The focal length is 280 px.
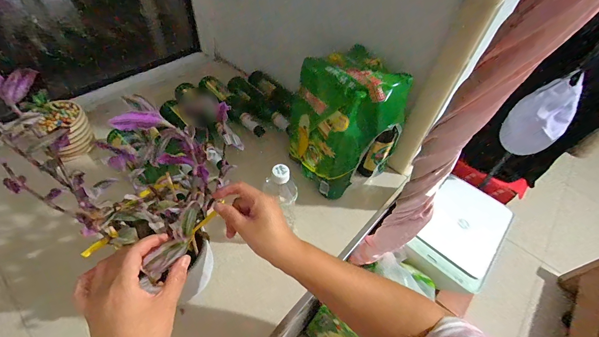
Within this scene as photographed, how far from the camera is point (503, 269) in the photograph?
4.921 feet

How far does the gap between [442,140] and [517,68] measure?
0.161m

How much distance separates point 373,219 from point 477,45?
1.368 ft

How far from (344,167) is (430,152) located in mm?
171

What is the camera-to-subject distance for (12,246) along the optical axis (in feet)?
1.919

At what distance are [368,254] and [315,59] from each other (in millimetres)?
628

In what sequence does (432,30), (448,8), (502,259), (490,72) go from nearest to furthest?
1. (490,72)
2. (448,8)
3. (432,30)
4. (502,259)

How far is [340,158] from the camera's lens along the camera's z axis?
60.6cm

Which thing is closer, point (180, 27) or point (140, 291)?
point (140, 291)

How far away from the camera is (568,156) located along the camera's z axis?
1.024 meters

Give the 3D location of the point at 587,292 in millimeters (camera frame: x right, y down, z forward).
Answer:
(1231, 530, 1216)

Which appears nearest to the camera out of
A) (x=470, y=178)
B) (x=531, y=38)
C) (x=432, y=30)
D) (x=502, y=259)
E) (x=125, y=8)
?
(x=531, y=38)

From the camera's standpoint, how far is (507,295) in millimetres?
1529

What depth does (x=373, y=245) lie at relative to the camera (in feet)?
2.909

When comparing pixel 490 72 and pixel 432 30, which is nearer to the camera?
pixel 490 72

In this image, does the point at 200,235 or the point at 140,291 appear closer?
the point at 140,291

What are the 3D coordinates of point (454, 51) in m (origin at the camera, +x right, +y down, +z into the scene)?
(0.320, -0.242, 0.590)

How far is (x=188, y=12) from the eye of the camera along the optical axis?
3.062 ft

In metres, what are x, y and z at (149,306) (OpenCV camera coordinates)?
(-0.150, 0.138, 0.284)

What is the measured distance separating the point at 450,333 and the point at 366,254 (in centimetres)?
59.8

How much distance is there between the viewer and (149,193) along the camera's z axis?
44.0 centimetres

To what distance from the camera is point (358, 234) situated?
683 millimetres

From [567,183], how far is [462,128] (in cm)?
111.1
